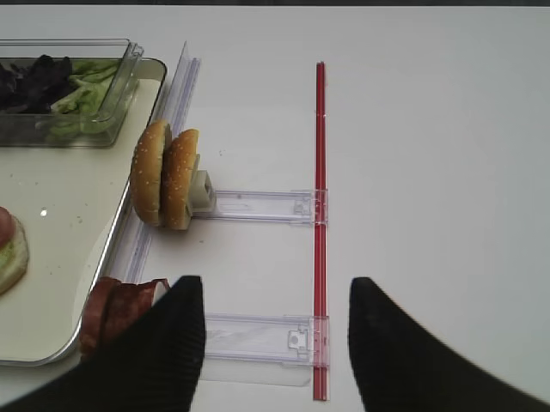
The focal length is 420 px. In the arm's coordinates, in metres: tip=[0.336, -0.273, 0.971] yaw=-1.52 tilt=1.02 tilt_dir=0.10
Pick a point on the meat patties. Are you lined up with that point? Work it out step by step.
Meat patties: at (121, 312)
Where the gripper would land if it went straight down: below the picture
Error right in the picture ≈ -0.120 m
Error up in the picture ≈ 0.064 m
Picture right, in the arm's axes = (cos(yaw), sin(yaw)) = (cos(-1.52), sin(-1.52)) = (0.051, -0.999)
Picture up, in the arm's axes = (-sin(yaw), cos(yaw)) = (0.999, 0.051)
Move = error right * picture right + error up * picture up = -0.120 * (0.051, -0.999) + 0.064 * (0.999, 0.051) = (0.058, 0.123) m
New position = tip + move = (0.336, -0.273) + (0.058, 0.123) = (0.394, -0.150) m
Distance to move = sqrt(0.058^2 + 0.123^2) = 0.136 m
Lined up (within 0.02 m)? 0.136 >= 0.02, so no
